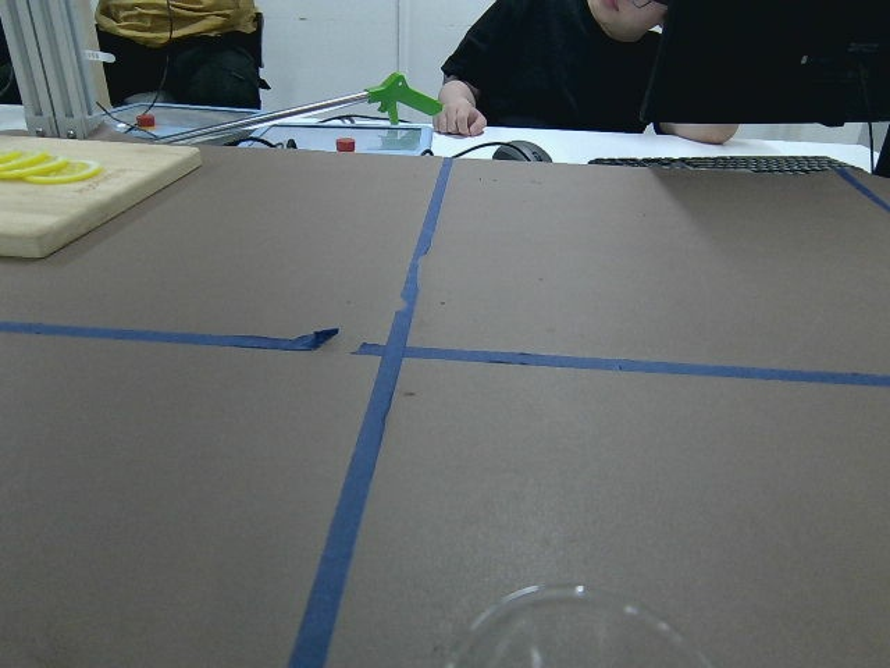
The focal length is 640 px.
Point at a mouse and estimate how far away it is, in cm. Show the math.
Location: (520, 149)
Edge pixels: (497, 149), (544, 151)
Size in pixels = sqrt((544 - 497)**2 + (151 - 149)**2) = 47 px
Physical size ~ 7.6 cm
Distance = focal length * physical size / size in pixels = 640 * 7.6 / 47 = 103.5 cm
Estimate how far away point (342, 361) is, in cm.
32.0
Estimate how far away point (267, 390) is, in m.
0.295
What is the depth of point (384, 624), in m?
0.191
